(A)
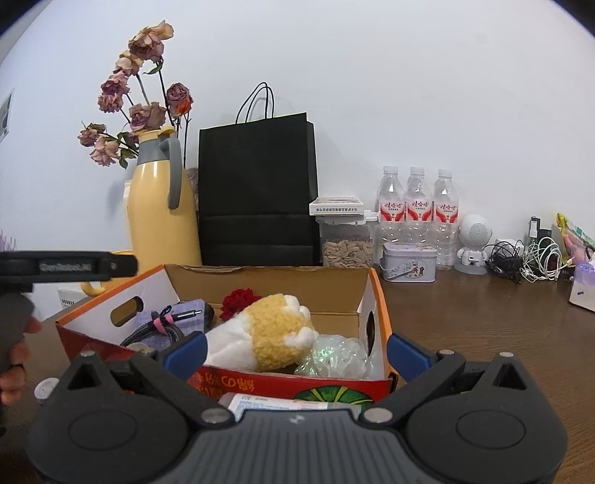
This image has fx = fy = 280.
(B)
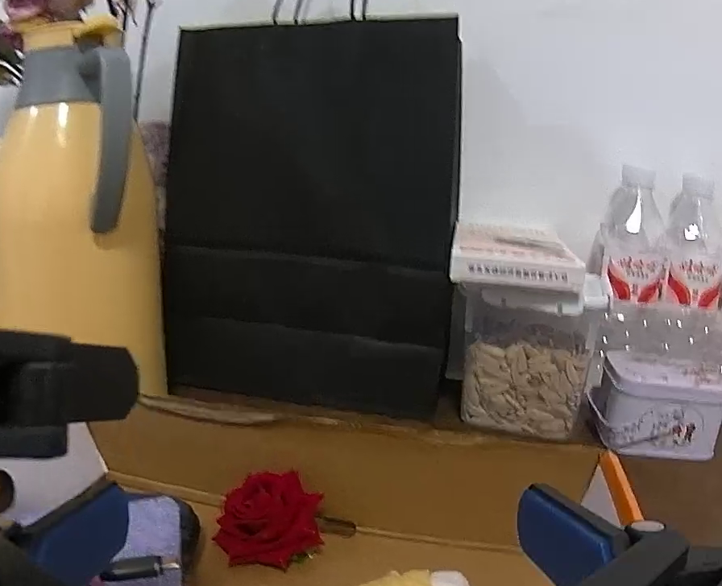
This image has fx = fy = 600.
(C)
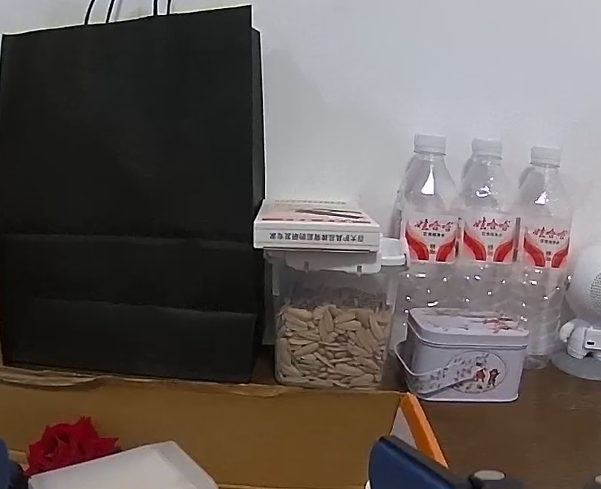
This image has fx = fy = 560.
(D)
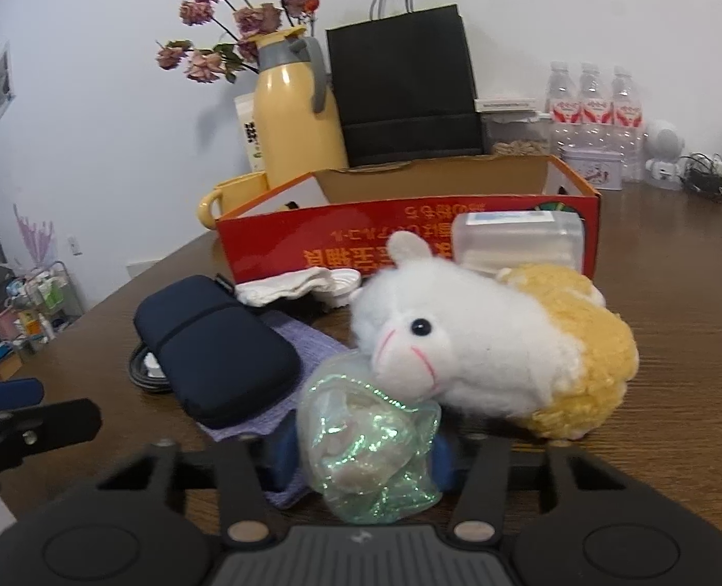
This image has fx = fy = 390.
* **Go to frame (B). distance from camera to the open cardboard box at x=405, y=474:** 315 millimeters
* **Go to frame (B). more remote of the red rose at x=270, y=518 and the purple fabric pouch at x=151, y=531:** the red rose
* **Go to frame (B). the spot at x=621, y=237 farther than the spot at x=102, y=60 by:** 165 millimeters
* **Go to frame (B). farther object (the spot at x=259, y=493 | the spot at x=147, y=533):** the spot at x=259, y=493
